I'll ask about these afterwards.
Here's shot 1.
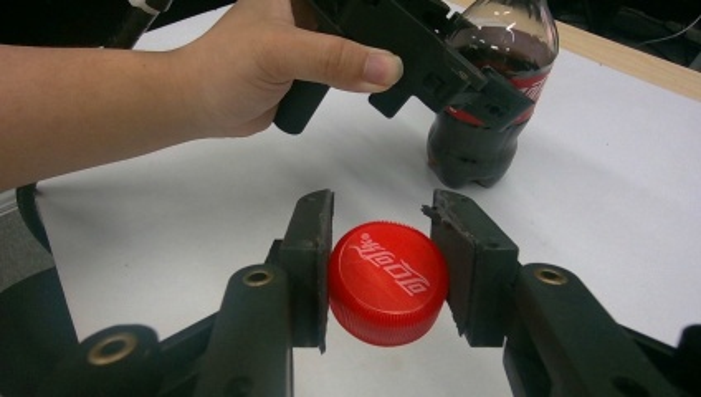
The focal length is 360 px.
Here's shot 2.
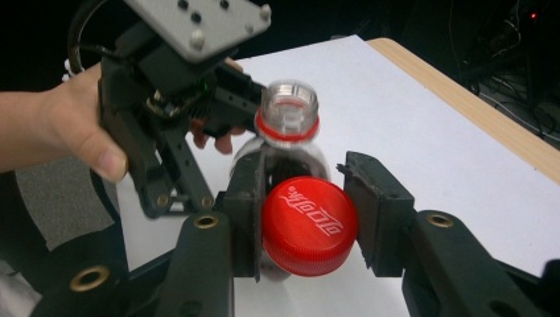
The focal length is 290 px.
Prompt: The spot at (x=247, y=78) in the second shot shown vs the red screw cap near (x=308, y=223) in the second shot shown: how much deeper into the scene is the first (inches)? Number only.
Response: 4.4

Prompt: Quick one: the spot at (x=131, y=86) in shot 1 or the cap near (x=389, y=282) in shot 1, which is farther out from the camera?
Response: spot at (x=131, y=86) in shot 1

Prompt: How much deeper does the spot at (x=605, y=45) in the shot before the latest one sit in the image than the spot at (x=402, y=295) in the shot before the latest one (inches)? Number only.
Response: 12.9

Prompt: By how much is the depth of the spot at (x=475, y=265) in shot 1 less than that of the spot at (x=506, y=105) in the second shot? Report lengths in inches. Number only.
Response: 54.4

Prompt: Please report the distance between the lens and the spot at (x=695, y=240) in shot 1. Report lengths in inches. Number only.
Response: 9.0

